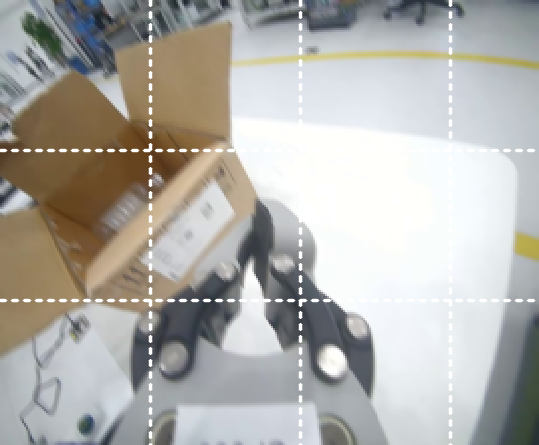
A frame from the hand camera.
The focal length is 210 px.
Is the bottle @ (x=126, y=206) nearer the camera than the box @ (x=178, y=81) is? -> No.
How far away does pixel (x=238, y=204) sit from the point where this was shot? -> 12.0 inches.
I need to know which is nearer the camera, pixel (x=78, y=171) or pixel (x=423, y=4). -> Pixel (x=78, y=171).
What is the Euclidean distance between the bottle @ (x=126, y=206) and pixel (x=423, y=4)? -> 116.3 inches.
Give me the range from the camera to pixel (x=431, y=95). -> 49.6 inches.
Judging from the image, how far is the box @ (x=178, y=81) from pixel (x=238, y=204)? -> 7.1 inches.
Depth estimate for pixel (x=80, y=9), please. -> 139.0 inches.
